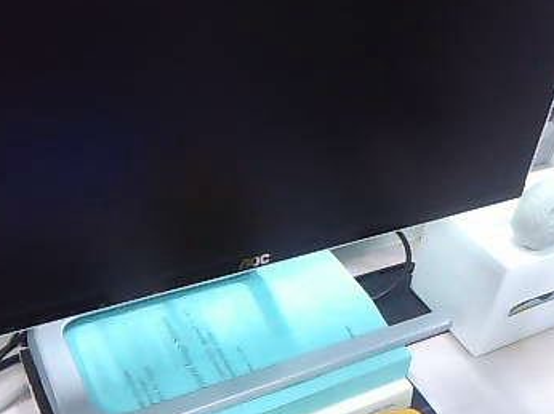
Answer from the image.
Depth comparison of the spot at [76, 269] and the spot at [228, 381]: the farther is the spot at [228, 381].
Of the spot at [31, 144] and the spot at [159, 366], nearest the camera position is the spot at [31, 144].
The range from the camera to the spot at [409, 115] is 502mm.
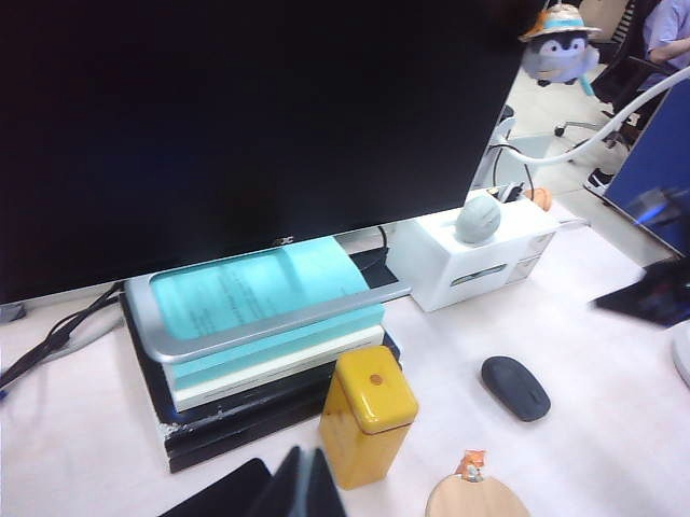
Depth comparison of the spot at [456, 343] and the spot at [25, 481]: the farther is the spot at [456, 343].
Of the spot at [273, 432] and the spot at [49, 162], nearest the camera position is the spot at [49, 162].
The range from the camera to the spot at [451, 120] is 515mm.
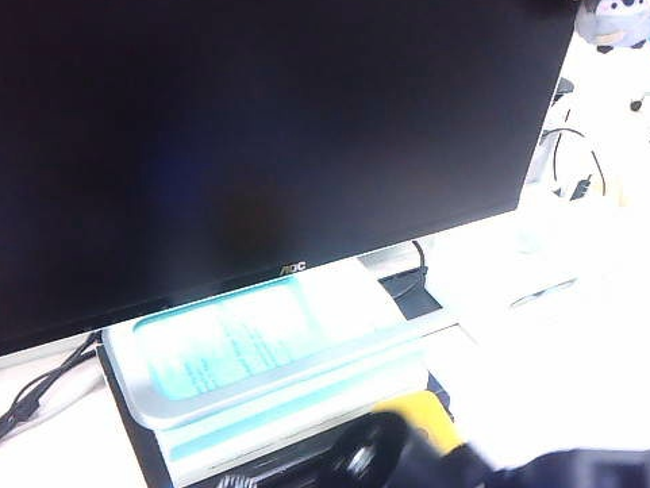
Depth comparison of the spot at [310, 8] and the spot at [508, 198]: the farther is the spot at [508, 198].
Of the spot at [573, 125] and the spot at [361, 442], nearest the camera position is the spot at [361, 442].
The range from the camera to the spot at [335, 295] is 623mm.
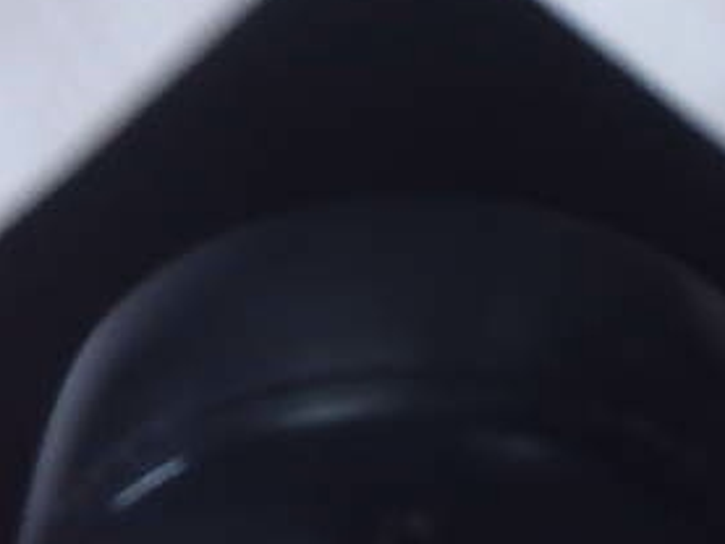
Depth comparison of the spot at [103, 48] and the spot at [577, 121]: the farther is the spot at [103, 48].
Of the spot at [629, 223] and the spot at [150, 43], nearest the camera position is the spot at [629, 223].
The range from the camera to the spot at [509, 391] is 75mm.
